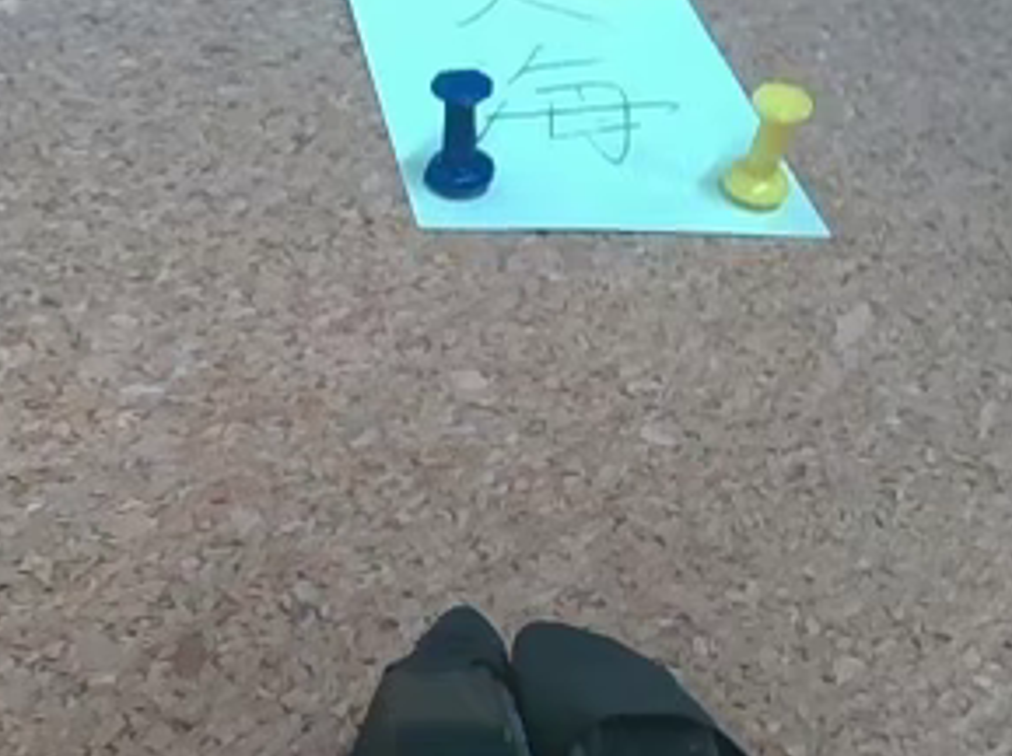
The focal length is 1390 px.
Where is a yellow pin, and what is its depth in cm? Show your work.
Position in the image: (758, 180)
Edge pixels: (749, 203), (788, 84)
Size in pixels = √((788 − 749)² + (203 − 84)²) = 125 px
Physical size ≈ 1.4 cm
Distance from the camera = focal length × physical size / size in pixels = 1390 × 1.4 / 125 = 15.6 cm
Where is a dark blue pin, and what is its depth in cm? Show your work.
Position in the image: (460, 169)
Edge pixels: (458, 71), (458, 197)
Size in pixels = 197 − 71 = 126 px
Physical size ≈ 1.4 cm
Distance from the camera = focal length × physical size / size in pixels = 1390 × 1.4 / 126 = 15.4 cm
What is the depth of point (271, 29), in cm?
17.9
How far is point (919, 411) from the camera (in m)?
0.144
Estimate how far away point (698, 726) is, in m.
0.082
